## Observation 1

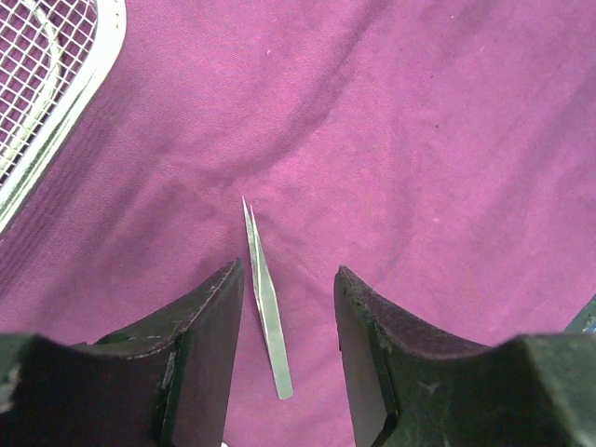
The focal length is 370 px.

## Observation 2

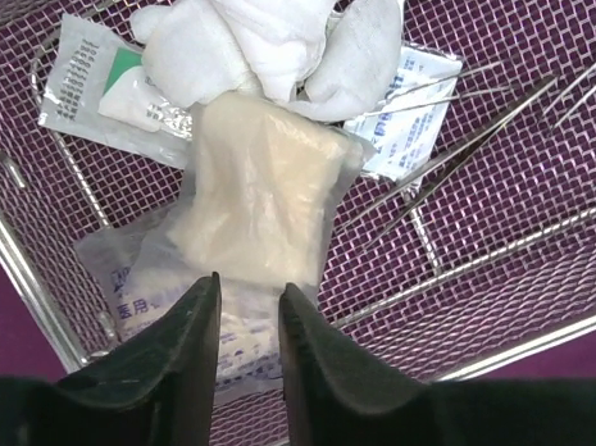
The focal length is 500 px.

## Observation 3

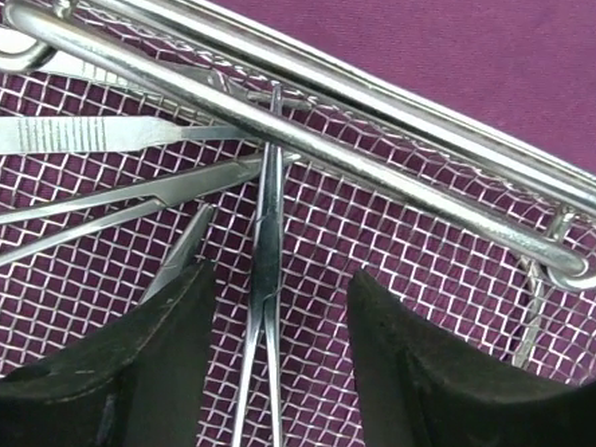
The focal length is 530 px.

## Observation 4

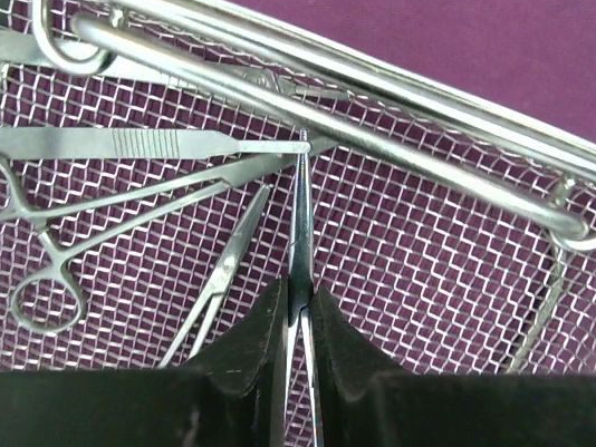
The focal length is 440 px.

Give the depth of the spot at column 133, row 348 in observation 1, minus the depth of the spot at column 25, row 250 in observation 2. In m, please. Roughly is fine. -0.15 metres
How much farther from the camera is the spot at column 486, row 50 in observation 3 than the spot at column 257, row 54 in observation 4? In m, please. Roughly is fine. 0.07 metres
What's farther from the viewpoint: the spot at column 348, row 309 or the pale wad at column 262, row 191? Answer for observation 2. The spot at column 348, row 309
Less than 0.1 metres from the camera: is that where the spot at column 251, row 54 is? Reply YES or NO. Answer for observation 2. NO
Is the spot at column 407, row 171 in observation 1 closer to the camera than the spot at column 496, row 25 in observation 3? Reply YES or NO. NO
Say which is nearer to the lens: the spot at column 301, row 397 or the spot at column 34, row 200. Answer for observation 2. The spot at column 301, row 397
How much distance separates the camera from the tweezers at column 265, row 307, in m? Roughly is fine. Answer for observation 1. 0.20 metres
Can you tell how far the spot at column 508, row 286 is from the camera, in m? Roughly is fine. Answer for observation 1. 0.27 metres
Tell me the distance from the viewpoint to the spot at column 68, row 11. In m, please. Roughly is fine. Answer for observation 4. 0.14 metres
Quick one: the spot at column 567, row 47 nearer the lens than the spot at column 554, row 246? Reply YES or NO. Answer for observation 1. YES
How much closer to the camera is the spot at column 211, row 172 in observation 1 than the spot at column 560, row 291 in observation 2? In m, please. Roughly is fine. 0.08 metres
